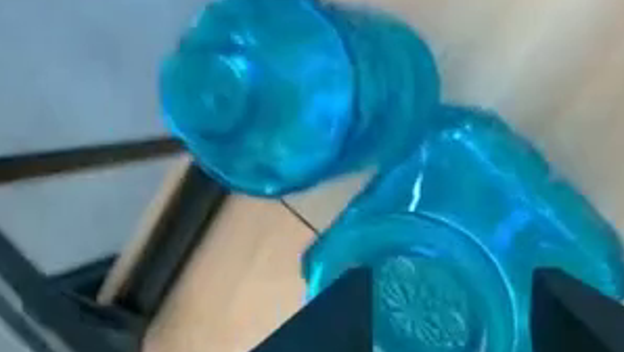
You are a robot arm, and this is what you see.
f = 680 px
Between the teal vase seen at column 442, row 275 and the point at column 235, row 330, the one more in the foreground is the teal vase seen at column 442, row 275.
